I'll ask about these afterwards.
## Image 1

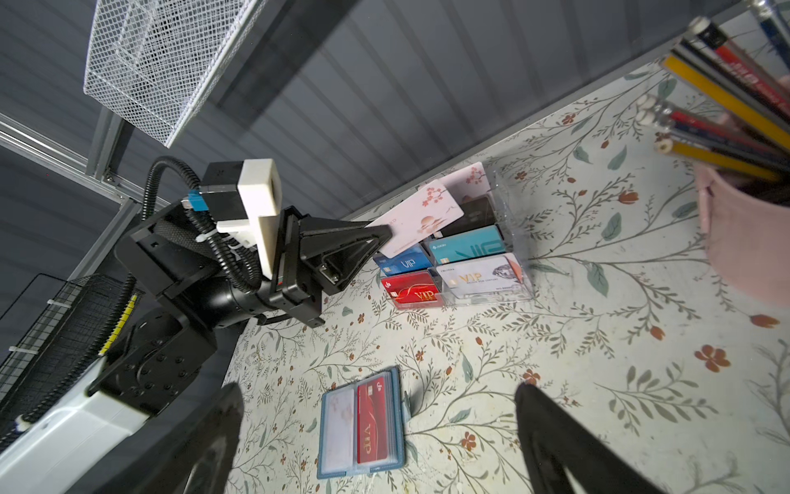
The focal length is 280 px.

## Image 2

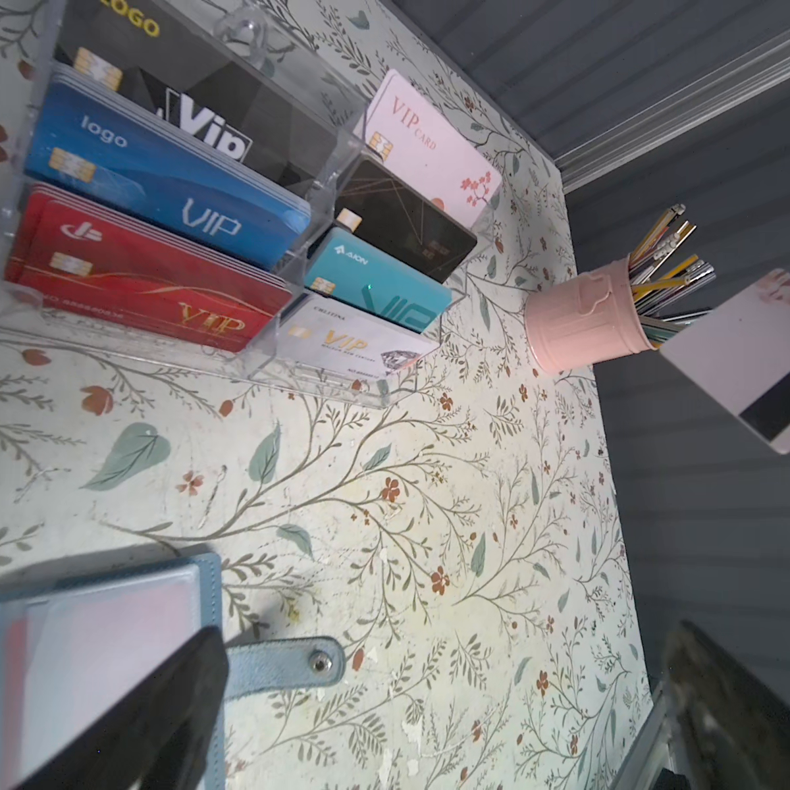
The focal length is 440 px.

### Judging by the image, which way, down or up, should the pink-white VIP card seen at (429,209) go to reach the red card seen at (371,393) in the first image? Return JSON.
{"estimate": "down"}

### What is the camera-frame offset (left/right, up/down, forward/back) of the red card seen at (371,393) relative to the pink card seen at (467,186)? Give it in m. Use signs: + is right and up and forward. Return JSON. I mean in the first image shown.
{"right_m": -0.113, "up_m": -0.255, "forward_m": 0.060}

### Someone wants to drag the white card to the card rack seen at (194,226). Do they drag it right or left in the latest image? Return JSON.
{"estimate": "left"}

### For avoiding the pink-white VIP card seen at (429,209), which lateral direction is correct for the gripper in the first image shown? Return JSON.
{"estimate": "left"}

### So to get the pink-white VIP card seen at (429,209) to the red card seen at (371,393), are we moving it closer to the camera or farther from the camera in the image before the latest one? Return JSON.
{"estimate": "farther"}

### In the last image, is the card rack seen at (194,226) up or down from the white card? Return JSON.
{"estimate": "up"}

